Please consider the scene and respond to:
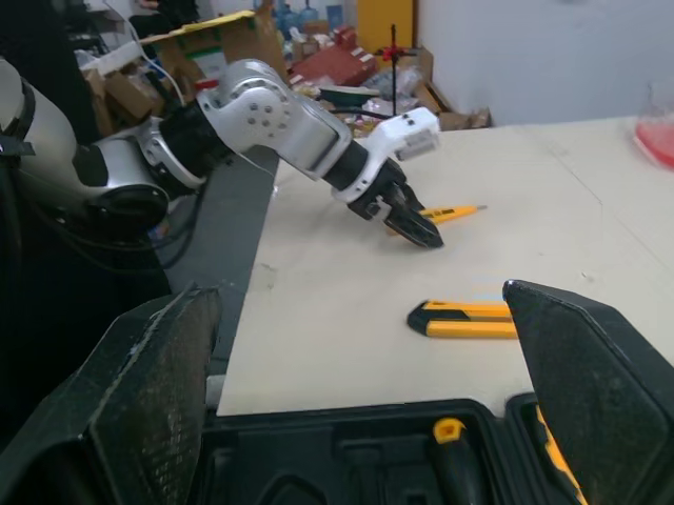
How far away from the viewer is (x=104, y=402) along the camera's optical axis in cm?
5.5

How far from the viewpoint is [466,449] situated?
0.775 feet

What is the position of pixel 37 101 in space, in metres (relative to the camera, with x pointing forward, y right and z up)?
(0.285, -0.208, 0.106)

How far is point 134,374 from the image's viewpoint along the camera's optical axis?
2.37 inches

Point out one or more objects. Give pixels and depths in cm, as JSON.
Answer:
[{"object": "pen", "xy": [451, 216], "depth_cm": 45.2}]

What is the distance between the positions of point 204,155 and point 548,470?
334mm

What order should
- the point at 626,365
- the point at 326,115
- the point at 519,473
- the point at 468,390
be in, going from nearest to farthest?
the point at 626,365 → the point at 519,473 → the point at 468,390 → the point at 326,115

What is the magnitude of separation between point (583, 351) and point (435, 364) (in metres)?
0.248

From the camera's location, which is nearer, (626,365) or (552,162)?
(626,365)

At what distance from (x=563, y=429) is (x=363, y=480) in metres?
0.186

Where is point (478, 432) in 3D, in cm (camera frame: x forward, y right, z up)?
(24.1, 8.2, -10.4)

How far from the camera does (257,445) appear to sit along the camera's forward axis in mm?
253

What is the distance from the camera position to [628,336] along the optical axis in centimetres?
6.6

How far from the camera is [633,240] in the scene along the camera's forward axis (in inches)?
16.18

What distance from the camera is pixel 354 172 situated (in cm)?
39.4

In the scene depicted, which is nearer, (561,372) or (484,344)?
(561,372)

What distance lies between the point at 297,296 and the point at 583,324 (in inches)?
12.62

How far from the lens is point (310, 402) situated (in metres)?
0.290
